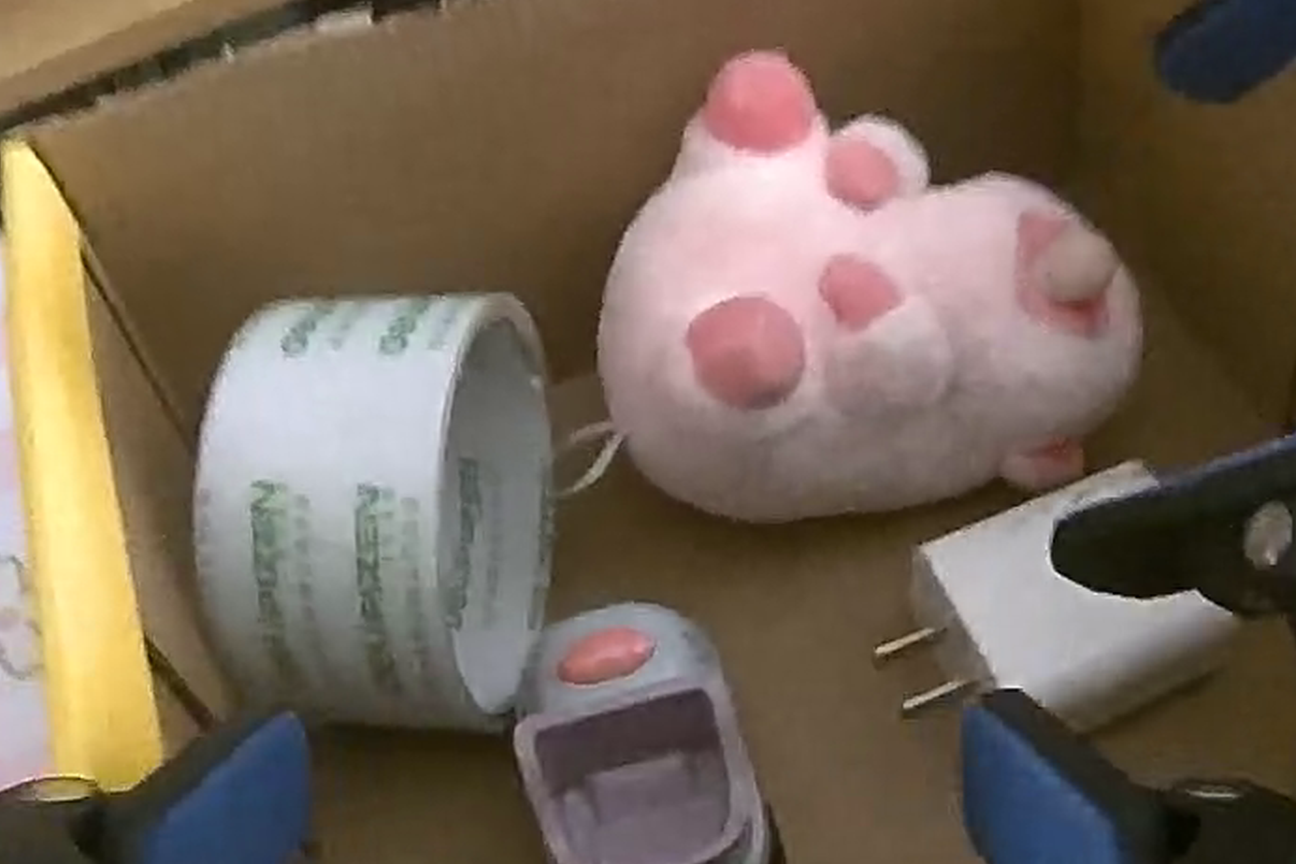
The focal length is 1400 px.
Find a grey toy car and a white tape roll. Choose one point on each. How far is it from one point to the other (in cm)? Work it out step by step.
Grey toy car: at (646, 777), depth ≈ 22.9 cm
White tape roll: at (374, 515), depth ≈ 22.4 cm
Offset in the image plane ≈ 6.3 cm
Depth offset = 22.9 - 22.4 = 0.5 cm
Total distance = sqrt(offset in the image plane^2 + depth offset^2) = sqrt(6.3^2 + 0.5^2) = 6.3 cm
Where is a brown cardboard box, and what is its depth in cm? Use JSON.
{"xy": [543, 103], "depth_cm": 27.6}
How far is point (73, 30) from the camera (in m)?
0.416
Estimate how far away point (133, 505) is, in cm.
22.6
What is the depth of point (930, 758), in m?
0.257
